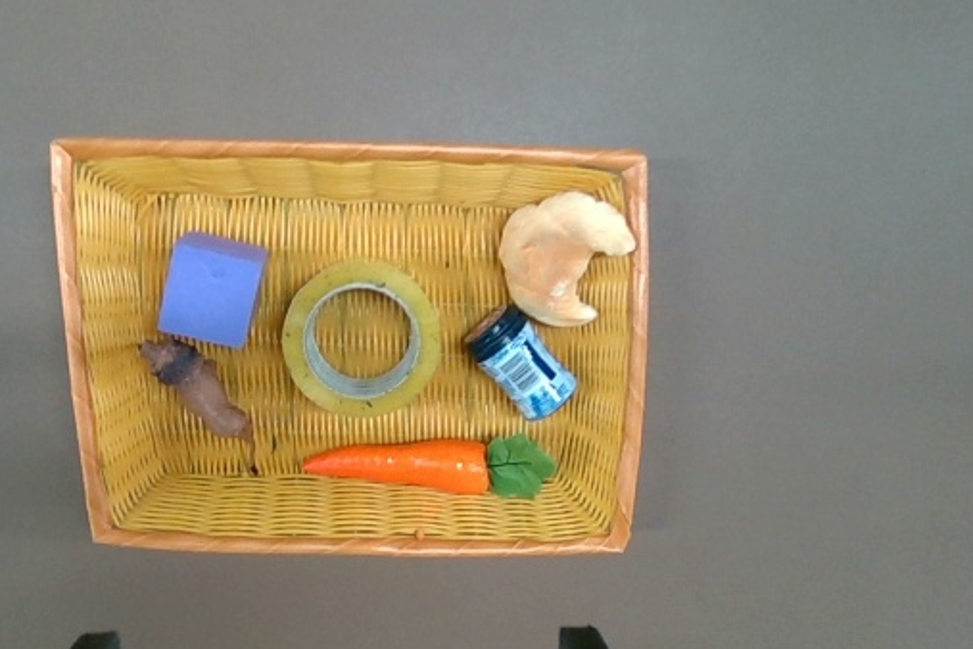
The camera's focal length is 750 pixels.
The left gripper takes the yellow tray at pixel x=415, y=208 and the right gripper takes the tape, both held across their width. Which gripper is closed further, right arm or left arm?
right arm
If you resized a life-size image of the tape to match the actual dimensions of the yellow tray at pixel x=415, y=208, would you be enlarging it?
yes
